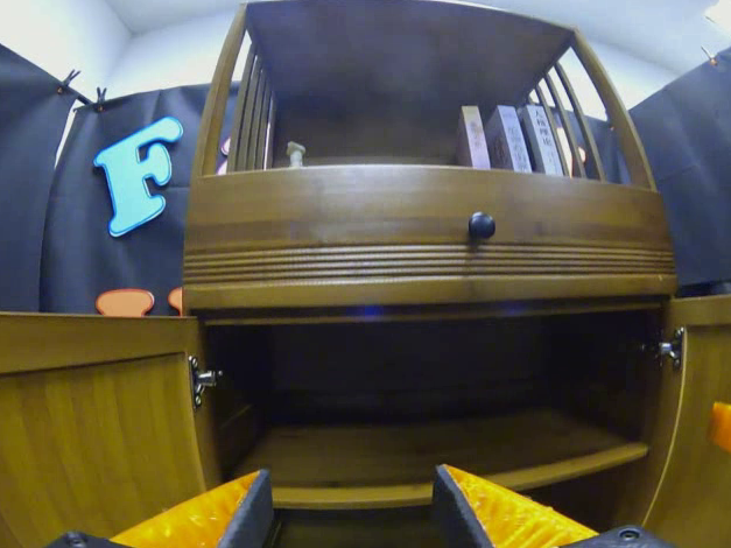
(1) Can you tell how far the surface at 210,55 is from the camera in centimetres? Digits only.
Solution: 93.1
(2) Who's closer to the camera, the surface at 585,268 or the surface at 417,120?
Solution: surface at 585,268
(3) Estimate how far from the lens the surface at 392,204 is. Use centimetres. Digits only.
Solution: 29.1
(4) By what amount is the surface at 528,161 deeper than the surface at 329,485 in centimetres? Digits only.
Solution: 19.6
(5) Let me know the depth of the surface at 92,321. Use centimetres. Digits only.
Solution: 16.4
